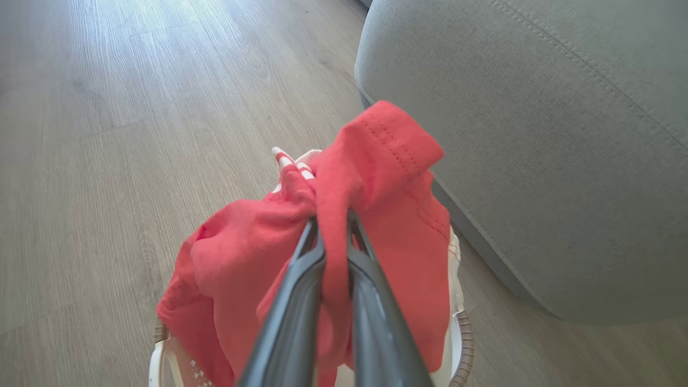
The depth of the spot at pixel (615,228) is 24 centimetres.
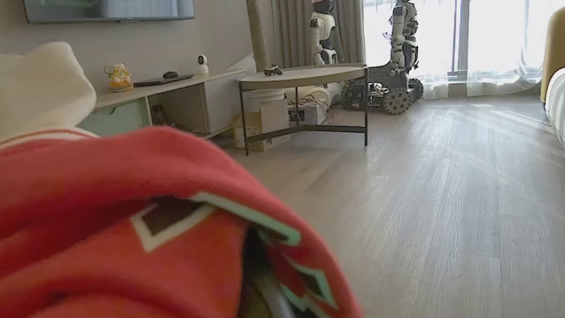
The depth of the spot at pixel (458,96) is 351 centimetres.
